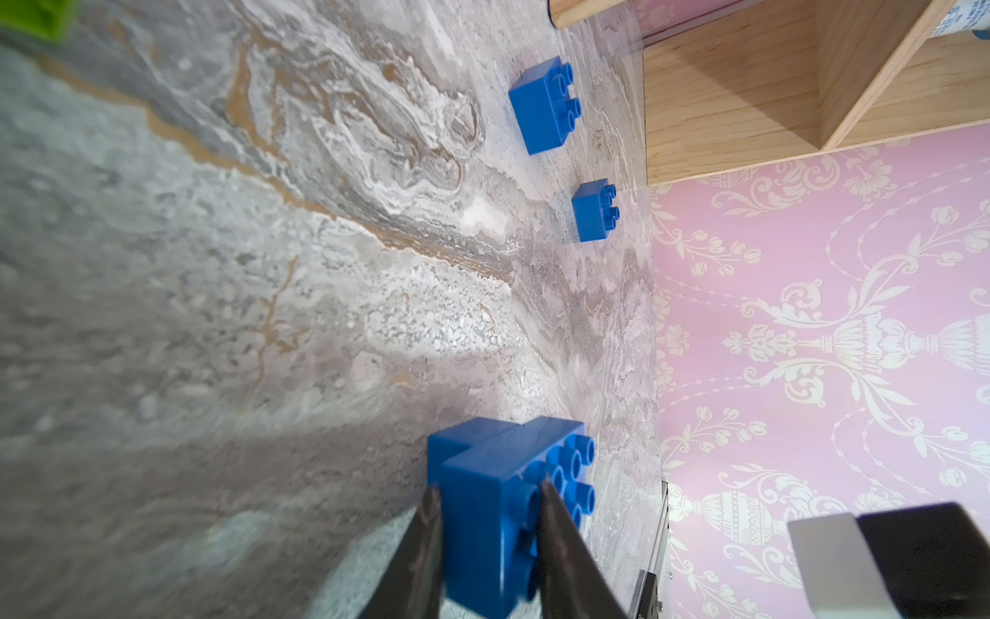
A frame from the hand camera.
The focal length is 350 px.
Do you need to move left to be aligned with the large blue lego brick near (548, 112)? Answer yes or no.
no

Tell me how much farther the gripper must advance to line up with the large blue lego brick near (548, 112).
Roughly 13.0 cm.

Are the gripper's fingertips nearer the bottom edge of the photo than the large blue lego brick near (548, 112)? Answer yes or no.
Yes.

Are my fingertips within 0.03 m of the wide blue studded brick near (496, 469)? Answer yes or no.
yes

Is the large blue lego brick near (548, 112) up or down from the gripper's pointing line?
Up.

